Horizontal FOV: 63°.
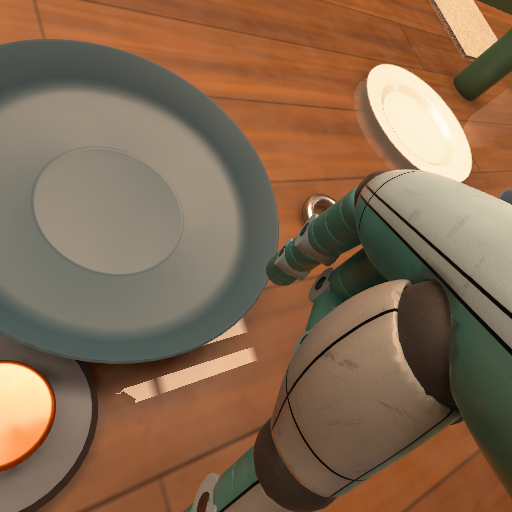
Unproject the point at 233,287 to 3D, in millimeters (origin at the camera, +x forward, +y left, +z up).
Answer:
(397, 22, -30)

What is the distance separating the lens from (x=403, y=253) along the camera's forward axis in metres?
0.100

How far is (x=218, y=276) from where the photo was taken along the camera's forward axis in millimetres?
407

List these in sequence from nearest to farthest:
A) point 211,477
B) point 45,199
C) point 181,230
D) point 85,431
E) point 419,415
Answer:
1. point 419,415
2. point 211,477
3. point 85,431
4. point 45,199
5. point 181,230

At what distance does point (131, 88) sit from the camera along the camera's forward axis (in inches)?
17.08

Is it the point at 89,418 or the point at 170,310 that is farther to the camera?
the point at 170,310

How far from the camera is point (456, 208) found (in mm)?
95

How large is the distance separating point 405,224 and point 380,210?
14mm

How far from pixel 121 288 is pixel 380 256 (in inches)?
11.55

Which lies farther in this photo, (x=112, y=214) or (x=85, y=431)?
(x=112, y=214)

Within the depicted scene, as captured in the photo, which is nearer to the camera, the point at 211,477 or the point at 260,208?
the point at 211,477

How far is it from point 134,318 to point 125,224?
0.095m

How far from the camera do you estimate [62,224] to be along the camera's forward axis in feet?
1.192

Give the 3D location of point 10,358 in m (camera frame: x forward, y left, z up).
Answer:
(0.295, 0.175, -0.073)

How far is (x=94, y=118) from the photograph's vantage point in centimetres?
41.5

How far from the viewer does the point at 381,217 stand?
115mm

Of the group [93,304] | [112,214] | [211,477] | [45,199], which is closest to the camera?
[211,477]

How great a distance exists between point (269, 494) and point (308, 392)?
0.037m

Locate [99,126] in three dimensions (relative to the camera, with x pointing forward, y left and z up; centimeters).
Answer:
(41.6, 15.7, 13.0)

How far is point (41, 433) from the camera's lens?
258 millimetres

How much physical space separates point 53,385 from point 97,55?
1.013 ft

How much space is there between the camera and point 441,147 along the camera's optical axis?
0.777 meters
